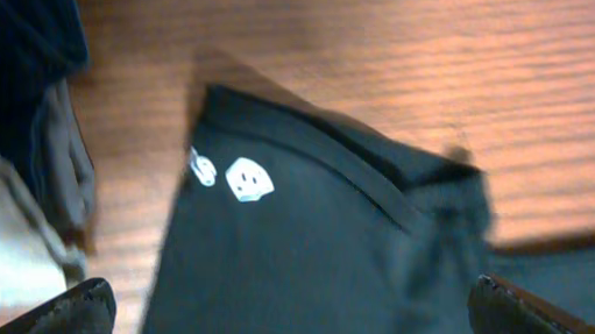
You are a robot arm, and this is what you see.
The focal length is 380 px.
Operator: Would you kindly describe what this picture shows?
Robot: A dark piece of fabric with small white markings lies on a wooden surface, with other dark and pale items at the left and the dark tips of a gripper at the bottom corners.
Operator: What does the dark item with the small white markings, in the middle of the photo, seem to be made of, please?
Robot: It seems to be made of fabric.
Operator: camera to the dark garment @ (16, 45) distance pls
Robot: ~4.6 inches
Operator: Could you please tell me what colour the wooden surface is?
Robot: Brown
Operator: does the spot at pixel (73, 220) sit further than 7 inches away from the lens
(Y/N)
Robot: N
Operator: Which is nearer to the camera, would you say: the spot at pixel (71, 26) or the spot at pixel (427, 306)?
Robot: the spot at pixel (71, 26)
